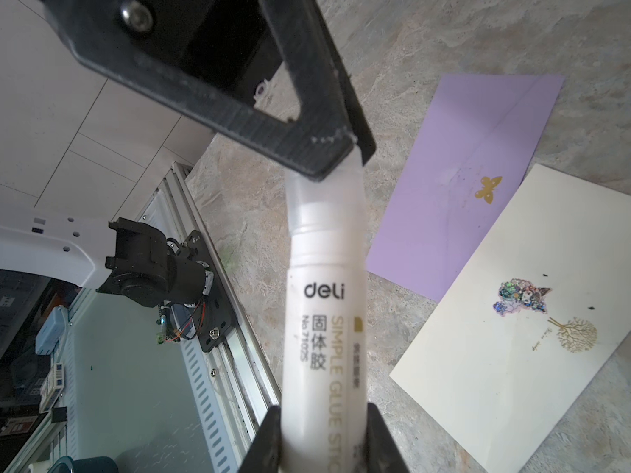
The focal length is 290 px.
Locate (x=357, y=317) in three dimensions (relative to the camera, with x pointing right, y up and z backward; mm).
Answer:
(11, -21, -76)

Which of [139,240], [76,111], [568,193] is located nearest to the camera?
[568,193]

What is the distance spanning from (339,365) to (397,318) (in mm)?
229

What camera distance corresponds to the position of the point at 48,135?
0.51 metres

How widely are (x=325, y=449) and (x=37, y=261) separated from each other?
356mm

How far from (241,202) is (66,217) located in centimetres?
22.4

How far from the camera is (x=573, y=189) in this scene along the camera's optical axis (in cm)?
23.8

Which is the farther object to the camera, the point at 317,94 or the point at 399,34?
the point at 399,34

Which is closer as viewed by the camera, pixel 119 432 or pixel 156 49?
pixel 156 49

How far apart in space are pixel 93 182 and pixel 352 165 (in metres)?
0.69

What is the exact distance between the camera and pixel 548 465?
19.3 centimetres

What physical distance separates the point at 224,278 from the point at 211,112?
0.39m

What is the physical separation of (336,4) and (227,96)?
520 mm

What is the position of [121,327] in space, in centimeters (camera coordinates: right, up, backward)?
(-38.8, -17.3, -56.1)

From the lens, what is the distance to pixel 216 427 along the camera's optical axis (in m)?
0.36

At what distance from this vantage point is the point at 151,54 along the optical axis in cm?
8.5

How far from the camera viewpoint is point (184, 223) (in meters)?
0.55

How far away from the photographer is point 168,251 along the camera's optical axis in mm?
410

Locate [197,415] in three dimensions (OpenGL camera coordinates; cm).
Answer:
(-16.4, -23.5, -38.2)

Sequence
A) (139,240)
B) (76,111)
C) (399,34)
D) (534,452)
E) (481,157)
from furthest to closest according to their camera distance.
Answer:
(76,111)
(399,34)
(139,240)
(481,157)
(534,452)

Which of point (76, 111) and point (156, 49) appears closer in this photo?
point (156, 49)

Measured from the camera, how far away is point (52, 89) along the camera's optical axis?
48.2 centimetres

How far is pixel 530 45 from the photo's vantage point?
29.7 centimetres
